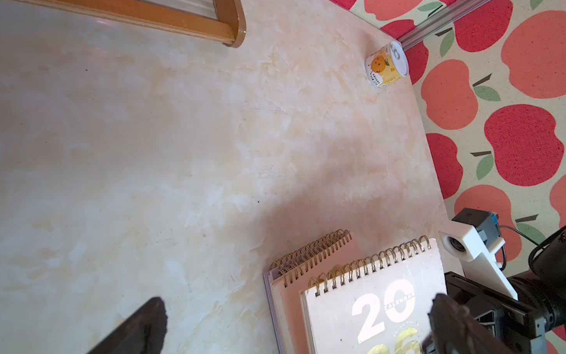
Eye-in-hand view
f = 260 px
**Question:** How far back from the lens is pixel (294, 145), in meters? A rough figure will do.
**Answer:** approx. 0.37 meters

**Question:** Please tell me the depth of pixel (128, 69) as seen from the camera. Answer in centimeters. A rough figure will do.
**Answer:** approx. 25 centimeters

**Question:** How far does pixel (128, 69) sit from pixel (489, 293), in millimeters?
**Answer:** approx. 412 millimeters

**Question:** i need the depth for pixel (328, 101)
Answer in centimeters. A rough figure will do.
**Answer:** approx. 44 centimeters

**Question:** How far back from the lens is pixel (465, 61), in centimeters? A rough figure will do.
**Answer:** approx. 68 centimeters

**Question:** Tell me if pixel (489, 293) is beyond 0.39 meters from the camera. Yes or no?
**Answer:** no

